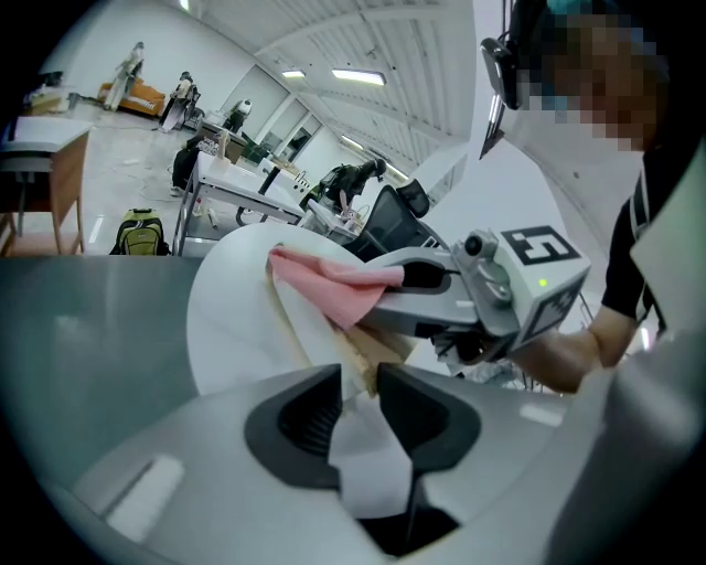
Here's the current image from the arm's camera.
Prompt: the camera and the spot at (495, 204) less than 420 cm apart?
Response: yes

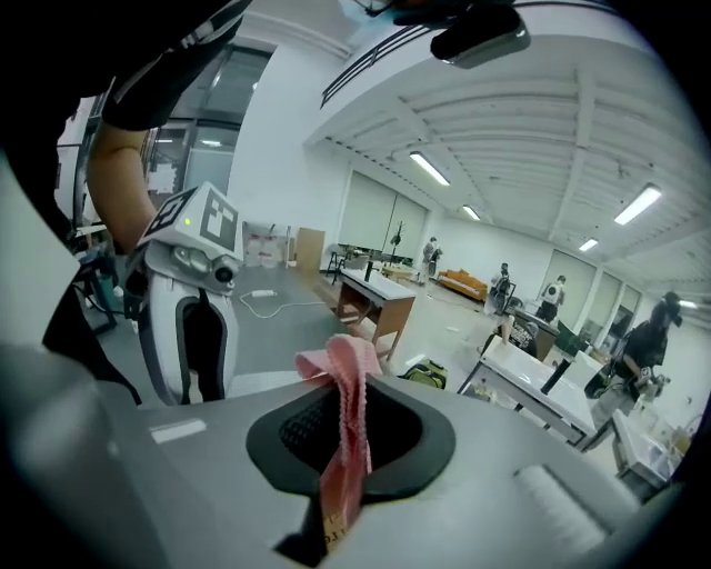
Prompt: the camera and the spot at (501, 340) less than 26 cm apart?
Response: no

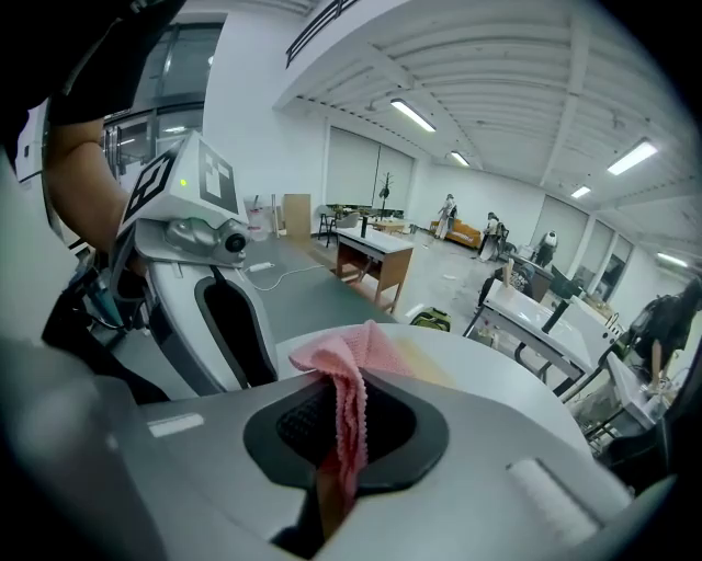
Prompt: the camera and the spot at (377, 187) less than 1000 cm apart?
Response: yes

